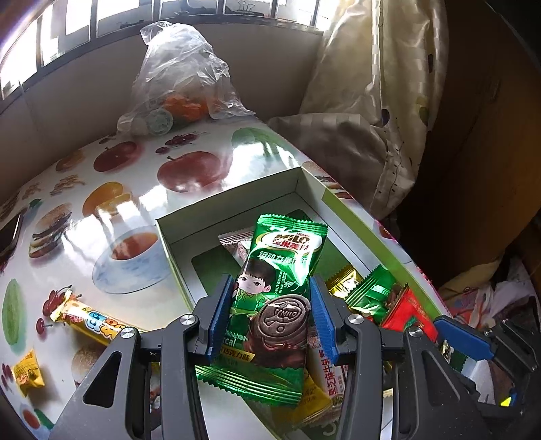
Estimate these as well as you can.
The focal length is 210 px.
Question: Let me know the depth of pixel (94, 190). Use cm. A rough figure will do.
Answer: About 20 centimeters

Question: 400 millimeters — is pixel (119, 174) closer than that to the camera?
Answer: Yes

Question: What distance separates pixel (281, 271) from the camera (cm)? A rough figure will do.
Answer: About 12 centimeters

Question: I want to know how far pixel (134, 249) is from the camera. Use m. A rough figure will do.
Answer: About 0.16 meters

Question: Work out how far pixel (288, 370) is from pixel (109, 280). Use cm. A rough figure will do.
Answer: About 16 centimeters

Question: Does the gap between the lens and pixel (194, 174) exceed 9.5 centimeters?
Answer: Yes

